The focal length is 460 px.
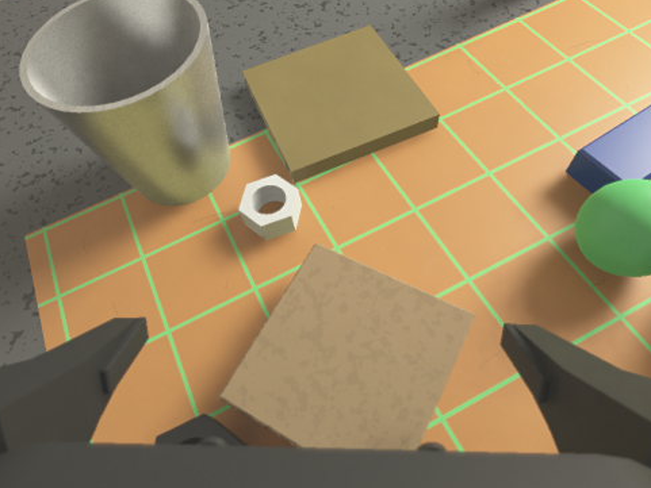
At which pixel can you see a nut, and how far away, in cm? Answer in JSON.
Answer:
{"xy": [268, 195], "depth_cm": 22.6}

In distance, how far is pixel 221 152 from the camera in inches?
8.86

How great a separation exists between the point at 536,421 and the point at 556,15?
23.8 centimetres

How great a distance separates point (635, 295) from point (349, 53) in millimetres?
188

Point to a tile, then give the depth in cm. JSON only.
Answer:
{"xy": [337, 103], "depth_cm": 24.7}

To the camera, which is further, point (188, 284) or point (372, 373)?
point (188, 284)

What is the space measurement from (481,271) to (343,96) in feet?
0.387

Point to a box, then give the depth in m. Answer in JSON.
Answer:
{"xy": [349, 358], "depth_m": 0.167}

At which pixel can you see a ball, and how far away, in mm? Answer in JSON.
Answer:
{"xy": [635, 227], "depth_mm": 170}

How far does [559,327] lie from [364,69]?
16.5 cm

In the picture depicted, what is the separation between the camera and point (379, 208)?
0.224 metres

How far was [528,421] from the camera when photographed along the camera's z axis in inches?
6.82

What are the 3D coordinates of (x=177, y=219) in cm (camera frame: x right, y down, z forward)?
(-7.5, -1.2, 23.1)

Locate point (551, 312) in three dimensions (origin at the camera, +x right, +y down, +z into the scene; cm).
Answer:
(9.3, 2.8, 19.2)

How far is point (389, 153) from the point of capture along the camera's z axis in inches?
9.45

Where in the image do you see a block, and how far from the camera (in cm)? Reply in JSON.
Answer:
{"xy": [636, 150], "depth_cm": 20.6}

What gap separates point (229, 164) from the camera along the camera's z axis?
0.800 feet

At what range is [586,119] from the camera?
0.240 metres

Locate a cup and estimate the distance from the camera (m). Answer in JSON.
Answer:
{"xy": [125, 62], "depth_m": 0.220}

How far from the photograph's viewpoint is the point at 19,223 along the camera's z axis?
23.8cm

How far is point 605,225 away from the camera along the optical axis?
17.6 centimetres
